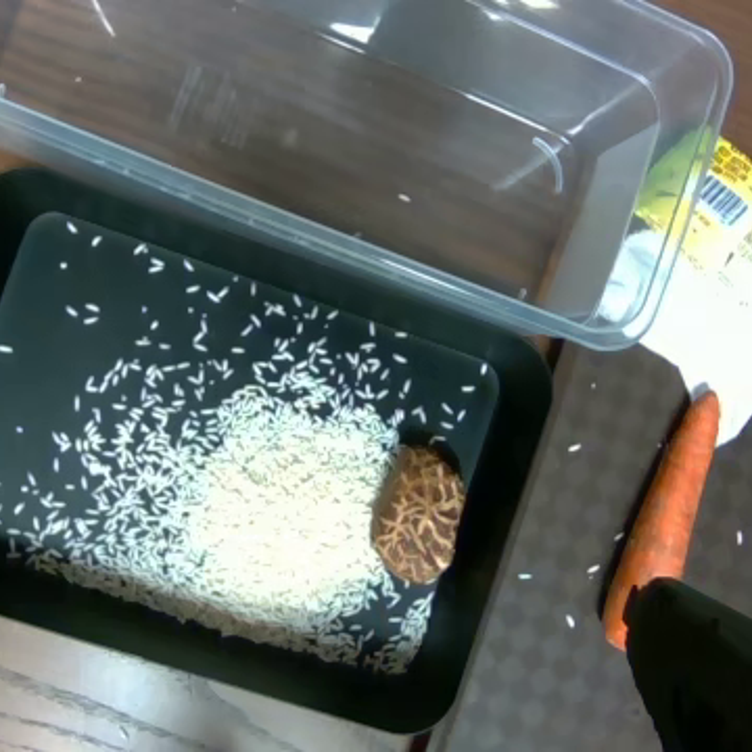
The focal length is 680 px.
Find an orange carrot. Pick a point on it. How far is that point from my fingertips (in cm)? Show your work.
Where the fingertips would meet: at (304, 617), depth ≈ 9.5 cm
Orange carrot: at (665, 523), depth ≈ 33.3 cm
Ahead = object depth - fingertip depth = 33.3 - 9.5 = 23.8 cm
Right of the fingertips ≈ 17.5 cm
Down from the fingertips ≈ 3.9 cm
Total distance = √(ahead² + right² + down²) = √(23.8² + 17.5² + 3.9²) = 29.8 cm
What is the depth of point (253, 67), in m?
0.338
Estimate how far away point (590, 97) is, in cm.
31.0
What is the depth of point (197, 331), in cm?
33.2
